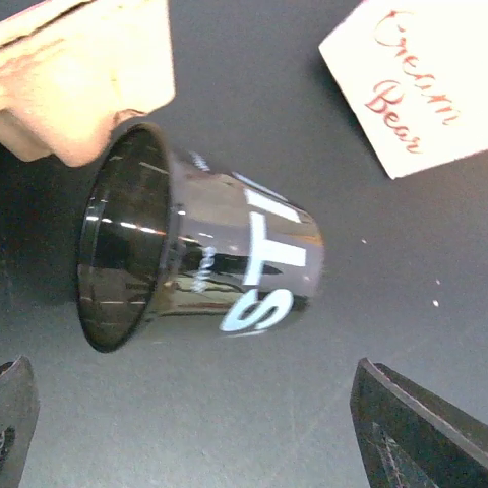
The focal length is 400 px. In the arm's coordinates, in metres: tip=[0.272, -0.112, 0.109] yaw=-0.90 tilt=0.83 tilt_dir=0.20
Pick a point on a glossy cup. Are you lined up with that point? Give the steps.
Glossy cup: pixel (201, 269)
Spot straight below the gripper: (97, 371)
Error right in the picture ≈ 0.013 m
Error up in the picture ≈ 0.034 m
Picture right, in the arm's axes = (cos(yaw), sin(yaw)) = (cos(-0.90), sin(-0.90)) = (0.622, -0.783)
Picture up, in the arm's axes = (-sin(yaw), cos(yaw)) = (0.783, 0.622)
Move = error right · picture right + error up · picture up = 0.013 · (0.622, -0.783) + 0.034 · (0.783, 0.622) = (0.035, 0.011) m
New position = tip + move = (0.272, -0.112) + (0.035, 0.011) = (0.307, -0.101) m
Length of the move = √(0.035² + 0.011²) = 0.037 m
Lined up (within 0.02 m)? 0.037 ≥ 0.02, so no
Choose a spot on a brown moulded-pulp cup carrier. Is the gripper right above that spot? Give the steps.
Brown moulded-pulp cup carrier: pixel (17, 92)
Spot straight below the gripper: (97, 371)
Error right in the picture ≈ -0.047 m
Error up in the picture ≈ 0.085 m
Picture right, in the arm's axes = (cos(yaw), sin(yaw)) = (cos(-0.90), sin(-0.90)) = (0.622, -0.783)
Picture up, in the arm's axes = (-sin(yaw), cos(yaw)) = (0.783, 0.622)
Move = error right · picture right + error up · picture up = -0.047 · (0.622, -0.783) + 0.085 · (0.783, 0.622) = (0.037, 0.090) m
New position = tip + move = (0.272, -0.112) + (0.037, 0.090) = (0.309, -0.022) m
Length of the move = √(0.037² + 0.090²) = 0.097 m
Lined up (within 0.02 m)? 0.097 ≥ 0.02, so no
